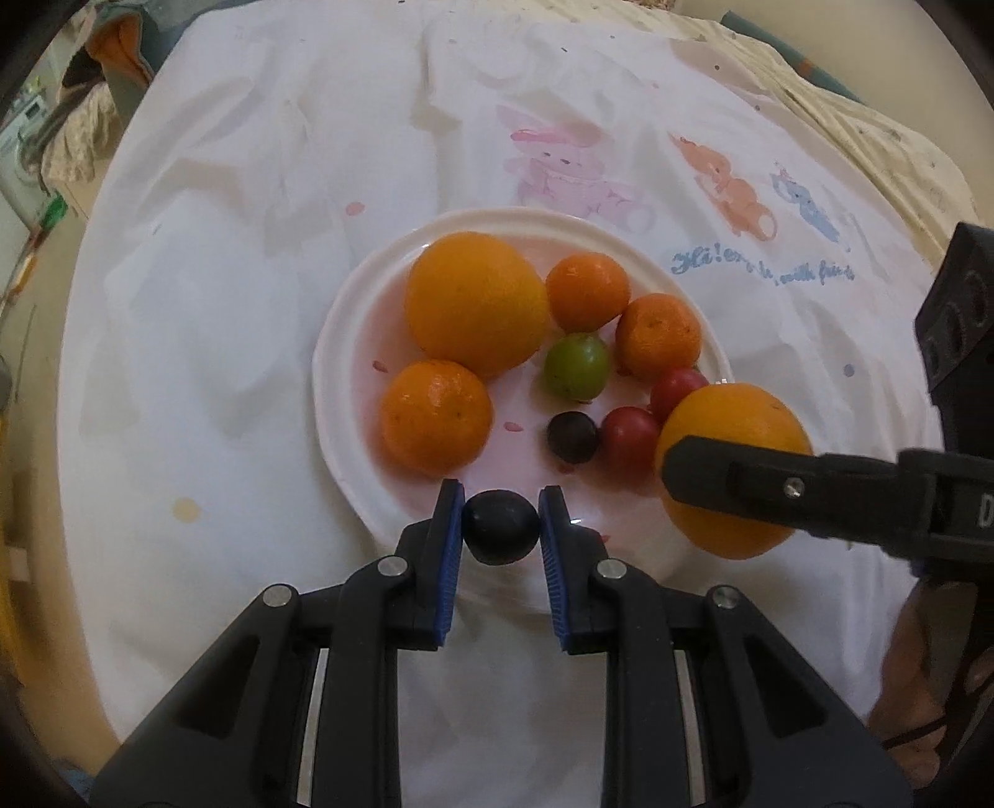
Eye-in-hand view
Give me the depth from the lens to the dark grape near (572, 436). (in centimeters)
I'd say 16.0 centimeters.

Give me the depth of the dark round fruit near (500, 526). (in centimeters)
I'd say 10.6 centimeters.

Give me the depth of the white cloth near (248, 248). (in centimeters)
I'd say 16.8 centimeters.

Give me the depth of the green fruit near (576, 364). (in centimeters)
I'd say 16.6 centimeters.

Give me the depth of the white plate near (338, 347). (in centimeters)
I'd say 14.7 centimeters.

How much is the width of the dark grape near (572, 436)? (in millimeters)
Around 23 millimeters across.

